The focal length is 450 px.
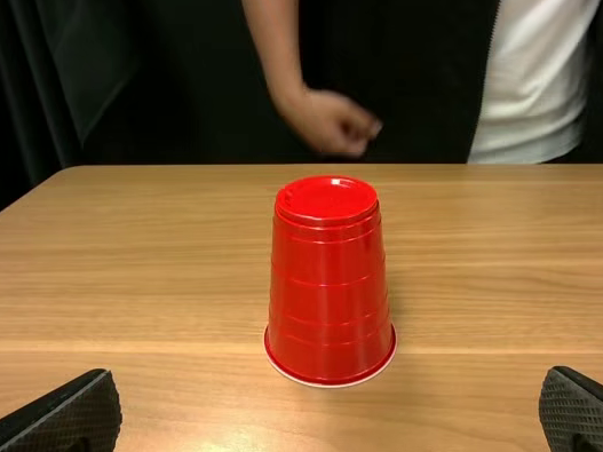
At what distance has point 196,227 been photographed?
1.559ft

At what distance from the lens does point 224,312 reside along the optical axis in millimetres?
352

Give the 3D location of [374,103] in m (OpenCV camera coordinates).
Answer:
(0.103, -0.172, 0.632)

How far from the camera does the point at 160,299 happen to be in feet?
1.218

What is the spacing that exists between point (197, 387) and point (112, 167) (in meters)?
0.438

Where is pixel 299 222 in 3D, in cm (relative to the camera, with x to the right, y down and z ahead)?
(-0.1, -0.2, 25.1)

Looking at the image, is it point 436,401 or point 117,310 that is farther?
point 117,310

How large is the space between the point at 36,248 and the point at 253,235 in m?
0.214

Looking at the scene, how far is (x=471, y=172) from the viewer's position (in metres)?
0.576

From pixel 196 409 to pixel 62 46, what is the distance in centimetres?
59.2

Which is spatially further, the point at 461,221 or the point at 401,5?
the point at 401,5

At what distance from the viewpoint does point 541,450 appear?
9.22 inches

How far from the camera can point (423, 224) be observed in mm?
460

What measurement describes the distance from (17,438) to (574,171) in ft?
2.130

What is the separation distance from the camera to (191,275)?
399mm

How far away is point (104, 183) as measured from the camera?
1.925 ft

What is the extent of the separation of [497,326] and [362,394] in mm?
121

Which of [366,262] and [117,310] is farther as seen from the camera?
[117,310]

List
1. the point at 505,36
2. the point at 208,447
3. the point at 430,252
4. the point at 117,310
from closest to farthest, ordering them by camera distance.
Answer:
the point at 208,447 → the point at 117,310 → the point at 430,252 → the point at 505,36

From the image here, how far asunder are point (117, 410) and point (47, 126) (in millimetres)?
739

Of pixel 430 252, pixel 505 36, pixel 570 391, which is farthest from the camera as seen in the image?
pixel 505 36

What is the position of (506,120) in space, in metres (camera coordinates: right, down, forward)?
(0.289, -0.149, 0.621)

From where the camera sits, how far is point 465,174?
569 millimetres
